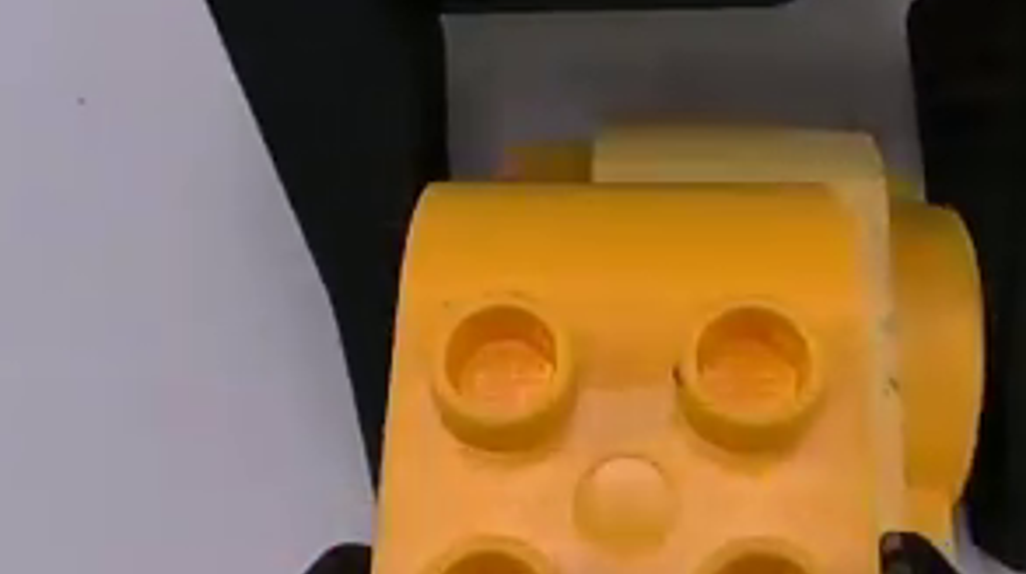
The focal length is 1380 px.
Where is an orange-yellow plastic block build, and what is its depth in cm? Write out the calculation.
Location: (691, 351)
Edges: (381, 517), (876, 560)
Size in the image = √((876 - 381)² + (560 - 517)²) = 497 px
Real size ≈ 3.2 cm
Distance from the camera = focal length · real size / size in the image = 1380 · 3.2 / 497 = 8.9 cm
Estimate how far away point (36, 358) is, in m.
0.172
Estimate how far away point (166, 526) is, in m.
0.160
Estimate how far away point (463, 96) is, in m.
0.198
